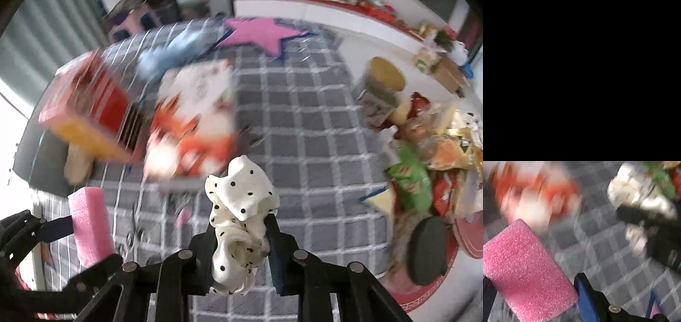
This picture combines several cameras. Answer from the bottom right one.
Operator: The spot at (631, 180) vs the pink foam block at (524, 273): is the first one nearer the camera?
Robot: no
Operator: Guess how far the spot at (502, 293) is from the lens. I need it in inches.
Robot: I'd say 3.6 in.
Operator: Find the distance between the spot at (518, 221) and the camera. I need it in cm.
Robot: The spot at (518, 221) sits about 9.5 cm away.
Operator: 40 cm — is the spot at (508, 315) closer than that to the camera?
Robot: yes
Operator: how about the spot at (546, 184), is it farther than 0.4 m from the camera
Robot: no
